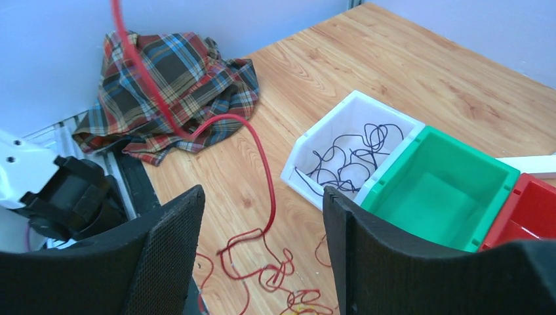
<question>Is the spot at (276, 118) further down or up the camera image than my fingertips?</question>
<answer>up</answer>
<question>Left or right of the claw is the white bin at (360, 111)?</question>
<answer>right</answer>
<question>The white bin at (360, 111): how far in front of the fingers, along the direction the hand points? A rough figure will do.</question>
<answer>26 centimeters</answer>
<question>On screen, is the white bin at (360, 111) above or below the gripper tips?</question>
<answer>above</answer>
